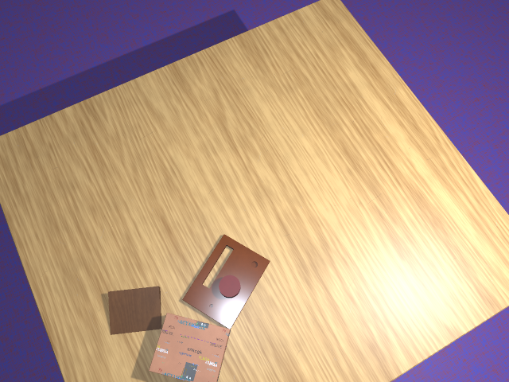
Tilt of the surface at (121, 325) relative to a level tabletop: 12°
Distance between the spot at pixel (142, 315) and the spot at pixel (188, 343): 118 mm
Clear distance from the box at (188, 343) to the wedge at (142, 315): 8 mm
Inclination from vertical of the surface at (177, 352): 90°
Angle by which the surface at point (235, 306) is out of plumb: 90°
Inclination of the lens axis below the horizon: 69°
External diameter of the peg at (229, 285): 44 mm
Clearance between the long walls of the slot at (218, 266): 18 mm
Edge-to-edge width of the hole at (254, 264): 13 mm
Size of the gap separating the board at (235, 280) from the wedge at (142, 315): 45 mm
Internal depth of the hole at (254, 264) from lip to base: 5 mm
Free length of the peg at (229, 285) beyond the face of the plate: 18 mm
